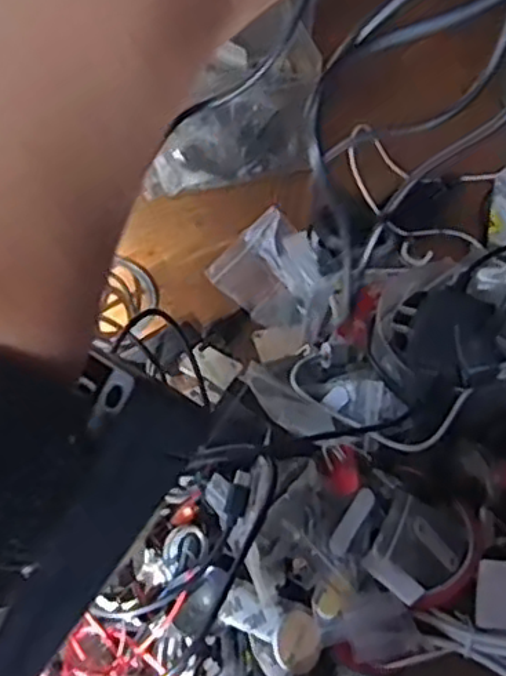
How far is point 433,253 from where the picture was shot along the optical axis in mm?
576

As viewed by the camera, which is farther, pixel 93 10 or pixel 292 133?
pixel 292 133

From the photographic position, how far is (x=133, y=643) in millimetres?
372

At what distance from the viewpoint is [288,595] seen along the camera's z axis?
0.398 metres

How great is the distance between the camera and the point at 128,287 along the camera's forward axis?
551 mm

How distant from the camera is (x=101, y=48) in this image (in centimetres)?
12.3

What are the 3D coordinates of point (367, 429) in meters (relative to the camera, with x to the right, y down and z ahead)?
(0.062, 0.050, 0.420)

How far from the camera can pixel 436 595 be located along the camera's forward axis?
0.409 metres

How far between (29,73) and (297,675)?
33.8 cm

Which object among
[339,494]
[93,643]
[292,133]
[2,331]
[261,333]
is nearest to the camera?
[2,331]

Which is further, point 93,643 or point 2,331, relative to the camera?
point 93,643

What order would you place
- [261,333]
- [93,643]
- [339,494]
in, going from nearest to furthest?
[93,643] < [339,494] < [261,333]

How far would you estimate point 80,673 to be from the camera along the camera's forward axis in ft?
1.186

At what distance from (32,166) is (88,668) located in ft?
1.015

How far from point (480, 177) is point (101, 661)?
0.444 meters

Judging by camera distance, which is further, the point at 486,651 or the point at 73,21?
the point at 486,651

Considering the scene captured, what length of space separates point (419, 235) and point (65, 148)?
1.587 feet

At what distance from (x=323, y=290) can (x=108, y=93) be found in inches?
16.27

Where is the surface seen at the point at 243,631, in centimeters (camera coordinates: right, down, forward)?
(-0.5, 14.2, 37.3)

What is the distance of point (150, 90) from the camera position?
0.131m

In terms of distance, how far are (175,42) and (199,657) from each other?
31.9cm

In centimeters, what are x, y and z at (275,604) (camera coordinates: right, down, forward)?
(1.1, 13.3, 38.4)

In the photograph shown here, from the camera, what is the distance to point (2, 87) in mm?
114
